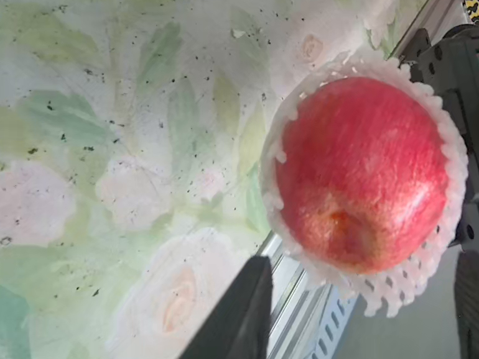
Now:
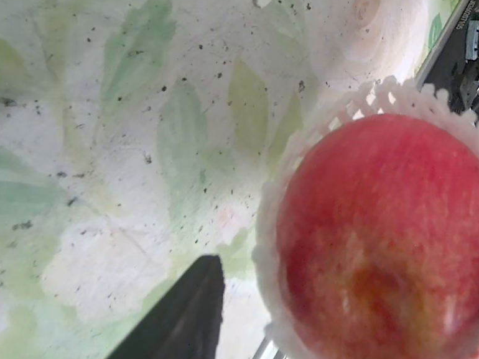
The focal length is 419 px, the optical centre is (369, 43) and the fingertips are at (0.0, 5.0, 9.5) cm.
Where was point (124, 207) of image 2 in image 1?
[145, 153]
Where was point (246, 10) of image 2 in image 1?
[226, 38]
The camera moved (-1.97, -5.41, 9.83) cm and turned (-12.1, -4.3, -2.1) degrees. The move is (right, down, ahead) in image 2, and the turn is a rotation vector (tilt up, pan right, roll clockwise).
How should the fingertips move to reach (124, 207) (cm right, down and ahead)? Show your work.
Same point in image 1: (145, 153)
Lens distortion: small
Without the rotation = (145, 153) rotated by (12.1, 4.3, 2.1) degrees = (188, 53)
Parallax in y = 53 - 207 = -154 px
Pixels from centre = 53 - 43 = 10 px
Depth = (focal length · move down - pixels from centre · move ahead) / parallax = (419 · (-5.41) - 10 · 9.83) / (-154) = (-2266.79 - 98.3) / (-154) = -2365.09 / (-154) = 15.4 cm
Right of the camera ≈ -9.0 cm
Down from the camera ≈ 5.7 cm
From the fingertips = (right, down, depth) - fingertips = (-9.0, 5.7, 15.4) - (0.0, 5.0, 9.5) = (-9.0, 0.7, 5.9) cm
Would the fingertips close on that exact spot? no
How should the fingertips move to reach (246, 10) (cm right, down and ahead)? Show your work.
Same point in image 1: (226, 38)
Lens distortion: small
Without the rotation = (226, 38) rotated by (12.1, 4.3, 2.1) degrees = (259, -56)
Parallax in y = -56 - 10 = -66 px
Pixels from centre = -56 - 43 = -99 px
Depth = (focal length · move down - pixels from centre · move ahead) / parallax = (419 · (-5.41) - (-99) · 9.83) / (-66) = (-2266.79 - (-973.17)) / (-66) = -1293.62 / (-66) = 19.6 cm
Right of the camera = (x - centre x) · depth / focal length = (246 - 369) · 19.6 / 419 = -5.8 cm
Down from the camera = (y - centre y) · depth / focal length = (10 - 43) · 19.6 / 419 = -1.5 cm
From the fingertips = (right, down, depth) - fingertips = (-5.8, -1.5, 19.6) - (0.0, 5.0, 9.5) = (-5.8, -6.5, 10.1) cm
Would the fingertips close on that exact spot? no
